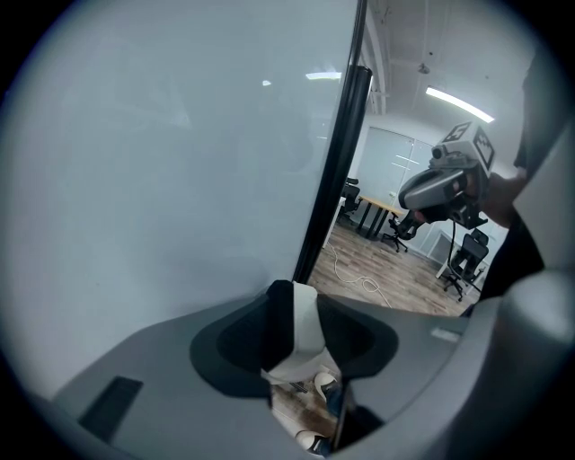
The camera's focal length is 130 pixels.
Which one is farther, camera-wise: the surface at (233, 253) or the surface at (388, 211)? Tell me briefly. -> That's the surface at (388, 211).
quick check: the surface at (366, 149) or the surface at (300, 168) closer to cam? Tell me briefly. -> The surface at (300, 168) is nearer the lens.
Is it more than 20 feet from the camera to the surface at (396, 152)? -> No
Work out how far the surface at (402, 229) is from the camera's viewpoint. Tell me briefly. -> Close to 7.7 feet.
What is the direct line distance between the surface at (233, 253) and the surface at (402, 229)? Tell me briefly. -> 10.9 feet or so.
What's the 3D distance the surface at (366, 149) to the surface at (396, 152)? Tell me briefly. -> About 2.3 feet, straight-line.
